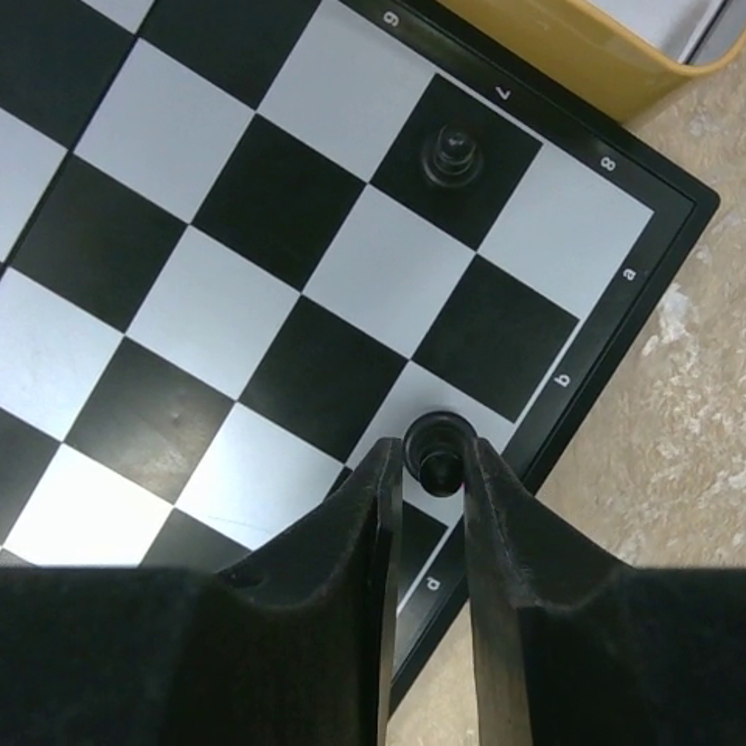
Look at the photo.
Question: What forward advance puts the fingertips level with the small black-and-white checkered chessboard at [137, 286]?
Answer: Close to 1.6 in.

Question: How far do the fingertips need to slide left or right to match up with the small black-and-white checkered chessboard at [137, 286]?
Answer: Just about 2.8 in to the left.

